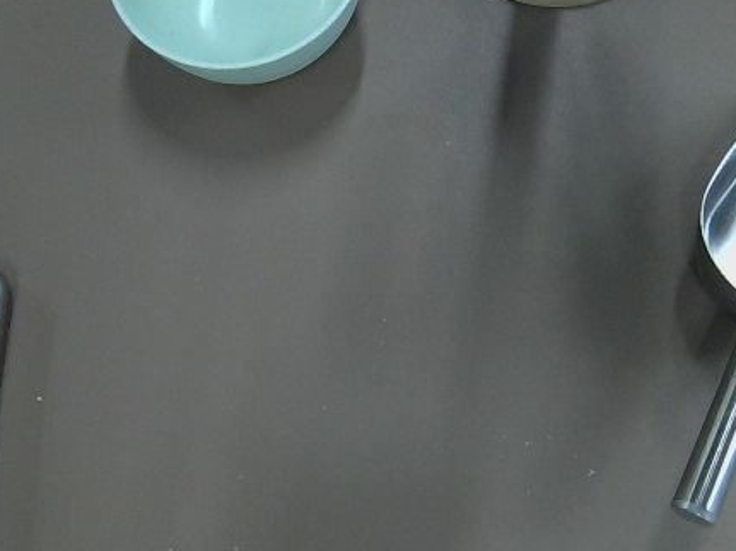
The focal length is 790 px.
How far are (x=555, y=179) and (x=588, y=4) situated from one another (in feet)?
0.342

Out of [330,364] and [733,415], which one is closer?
[733,415]

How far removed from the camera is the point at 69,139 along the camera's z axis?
17.79 inches

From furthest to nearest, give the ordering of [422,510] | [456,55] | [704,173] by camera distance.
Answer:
[456,55], [704,173], [422,510]

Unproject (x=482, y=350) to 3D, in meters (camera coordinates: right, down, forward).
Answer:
(0.058, 0.038, 0.395)

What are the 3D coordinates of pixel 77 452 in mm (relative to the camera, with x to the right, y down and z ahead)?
(-148, 91, 407)

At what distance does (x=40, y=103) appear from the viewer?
1.508ft

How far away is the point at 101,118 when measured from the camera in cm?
45.3

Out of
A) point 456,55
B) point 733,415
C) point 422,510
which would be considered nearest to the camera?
point 733,415

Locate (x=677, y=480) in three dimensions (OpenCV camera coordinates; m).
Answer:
(0.148, 0.098, 0.368)

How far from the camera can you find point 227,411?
403 mm

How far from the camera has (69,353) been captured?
42.0 centimetres

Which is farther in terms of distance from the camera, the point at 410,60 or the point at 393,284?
the point at 410,60

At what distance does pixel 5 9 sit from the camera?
478 millimetres

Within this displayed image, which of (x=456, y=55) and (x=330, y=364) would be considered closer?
(x=330, y=364)

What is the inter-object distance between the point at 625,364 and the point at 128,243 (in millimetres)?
268

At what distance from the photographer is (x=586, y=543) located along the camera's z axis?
0.366 meters

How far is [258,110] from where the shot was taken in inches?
17.43

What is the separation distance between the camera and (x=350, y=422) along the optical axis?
39.4 centimetres

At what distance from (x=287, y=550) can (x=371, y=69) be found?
0.847ft

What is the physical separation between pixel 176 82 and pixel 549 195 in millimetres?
217

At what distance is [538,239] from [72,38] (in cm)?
29.1

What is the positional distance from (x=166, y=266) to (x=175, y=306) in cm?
2.2
